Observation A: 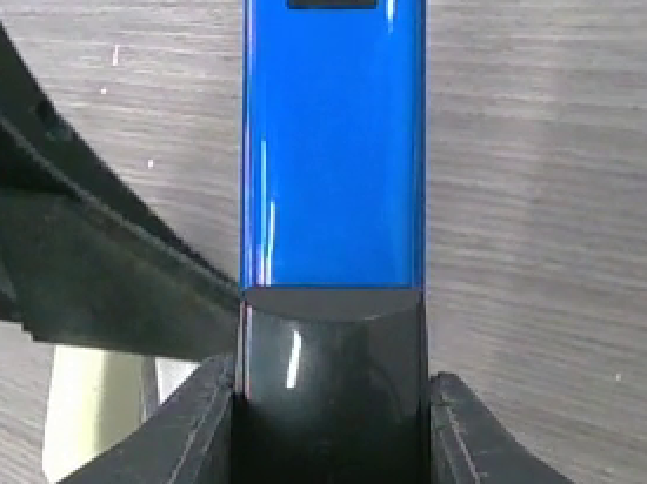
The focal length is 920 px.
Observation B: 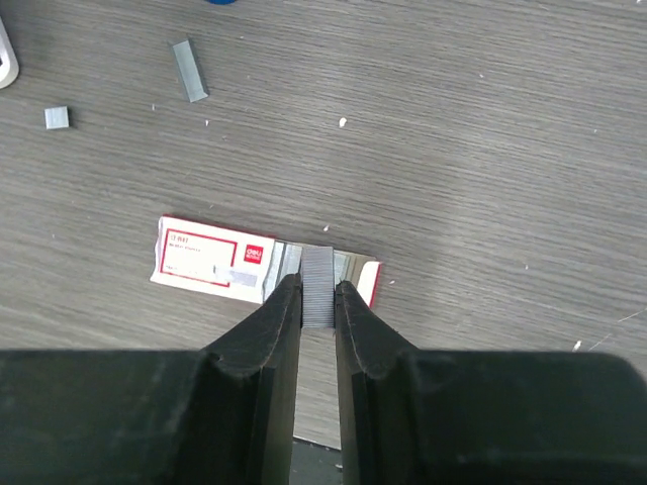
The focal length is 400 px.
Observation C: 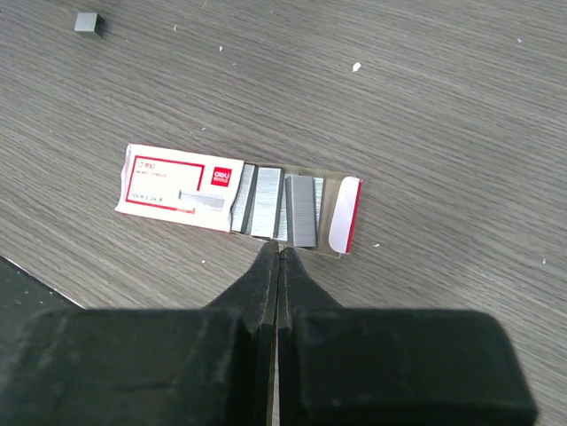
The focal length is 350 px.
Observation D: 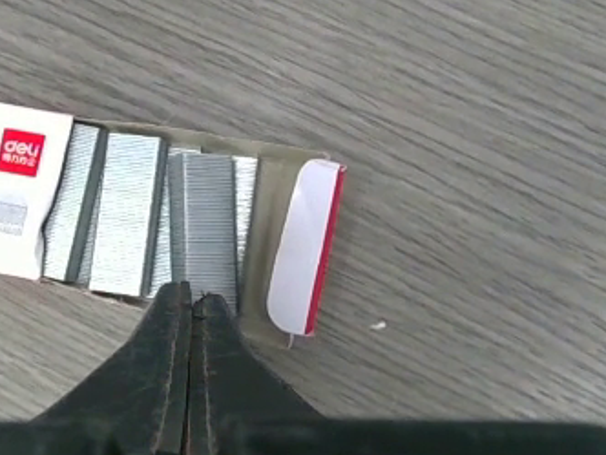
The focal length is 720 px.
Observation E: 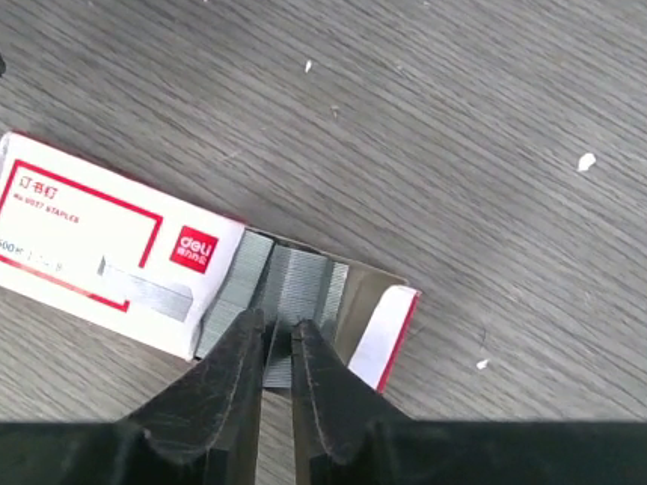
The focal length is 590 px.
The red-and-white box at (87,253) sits 14.9 cm from the camera.
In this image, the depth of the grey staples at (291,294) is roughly 15.5 cm.
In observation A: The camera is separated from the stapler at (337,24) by 12.9 cm.
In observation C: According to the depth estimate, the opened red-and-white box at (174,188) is 18.4 cm from the camera.
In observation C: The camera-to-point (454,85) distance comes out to 17.7 cm.
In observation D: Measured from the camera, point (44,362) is 16.1 cm away.
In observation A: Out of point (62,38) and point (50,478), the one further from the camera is point (62,38).
